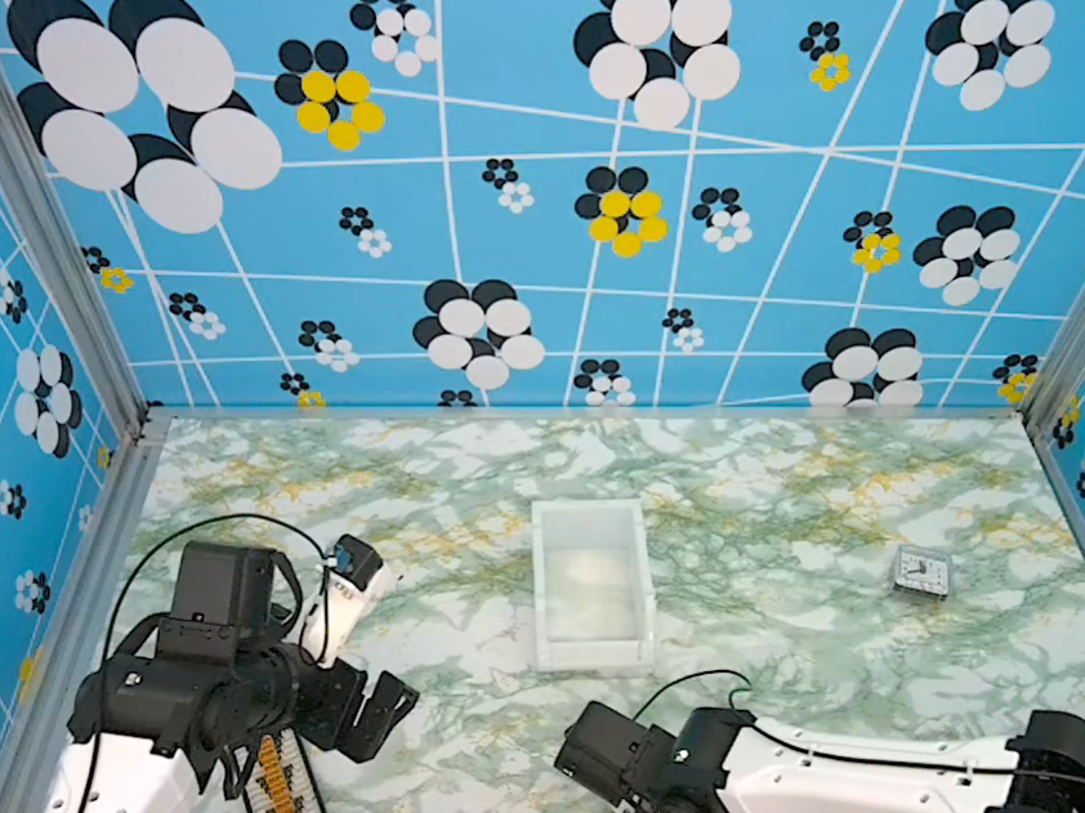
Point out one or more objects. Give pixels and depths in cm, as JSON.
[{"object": "small silver square object", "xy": [921, 571], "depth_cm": 104.2}]
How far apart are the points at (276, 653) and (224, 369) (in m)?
0.66
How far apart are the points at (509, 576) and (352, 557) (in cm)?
39.1
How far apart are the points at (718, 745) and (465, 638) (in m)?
0.44
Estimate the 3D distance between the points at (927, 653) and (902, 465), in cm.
26.6
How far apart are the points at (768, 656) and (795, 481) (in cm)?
25.3
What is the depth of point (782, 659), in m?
1.00
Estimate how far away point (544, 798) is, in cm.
90.7
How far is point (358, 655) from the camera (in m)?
1.00
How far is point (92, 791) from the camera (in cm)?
49.0
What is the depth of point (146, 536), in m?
1.11
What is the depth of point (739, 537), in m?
1.10
